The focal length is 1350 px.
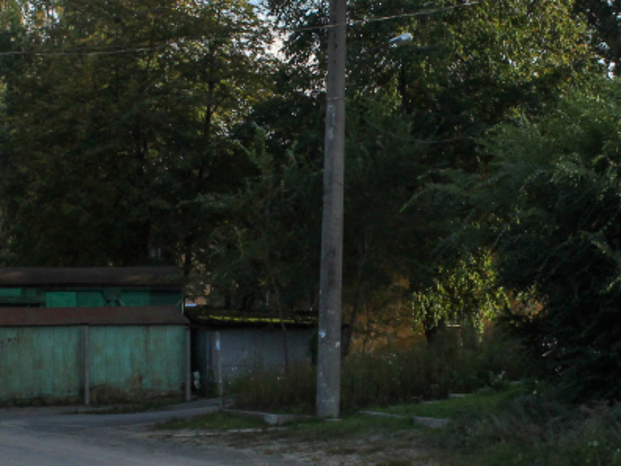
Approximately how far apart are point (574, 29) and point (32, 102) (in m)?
16.8

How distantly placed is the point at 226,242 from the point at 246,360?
200 inches

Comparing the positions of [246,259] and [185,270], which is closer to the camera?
[246,259]

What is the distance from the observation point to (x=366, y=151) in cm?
3294

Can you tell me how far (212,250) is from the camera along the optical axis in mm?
41906

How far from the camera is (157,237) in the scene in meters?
42.8

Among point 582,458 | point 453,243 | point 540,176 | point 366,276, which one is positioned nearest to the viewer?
point 582,458

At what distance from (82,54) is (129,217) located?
207 inches

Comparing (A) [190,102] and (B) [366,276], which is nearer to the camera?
(B) [366,276]

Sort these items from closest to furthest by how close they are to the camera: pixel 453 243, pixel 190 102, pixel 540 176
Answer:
pixel 540 176, pixel 453 243, pixel 190 102

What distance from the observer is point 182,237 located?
140 feet

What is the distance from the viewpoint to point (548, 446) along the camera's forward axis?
1731 cm

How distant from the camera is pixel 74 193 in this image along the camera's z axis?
4146 cm

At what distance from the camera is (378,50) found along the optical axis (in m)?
36.7

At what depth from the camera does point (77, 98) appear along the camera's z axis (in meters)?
41.0

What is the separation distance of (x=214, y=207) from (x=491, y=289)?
8211mm

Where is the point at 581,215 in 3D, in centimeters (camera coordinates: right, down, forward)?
(401, -26, 2005)

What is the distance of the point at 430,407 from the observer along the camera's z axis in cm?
2460

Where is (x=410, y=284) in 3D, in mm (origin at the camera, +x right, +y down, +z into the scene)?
(2519, 1296, 34269)

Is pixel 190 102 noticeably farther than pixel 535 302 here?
Yes

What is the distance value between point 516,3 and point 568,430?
21.8 m

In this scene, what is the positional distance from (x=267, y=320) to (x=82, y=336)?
16.6ft

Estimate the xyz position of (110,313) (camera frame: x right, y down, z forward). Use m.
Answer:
(-4.93, 1.96, 33.46)
